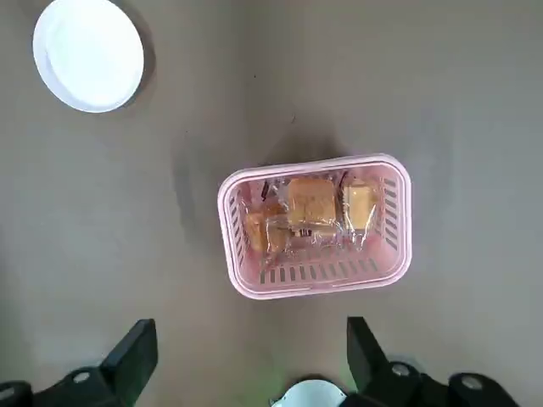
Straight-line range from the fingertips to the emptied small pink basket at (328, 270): 39.5 cm.
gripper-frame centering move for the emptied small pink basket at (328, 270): 9.8 cm to the right; 9.6 cm down.
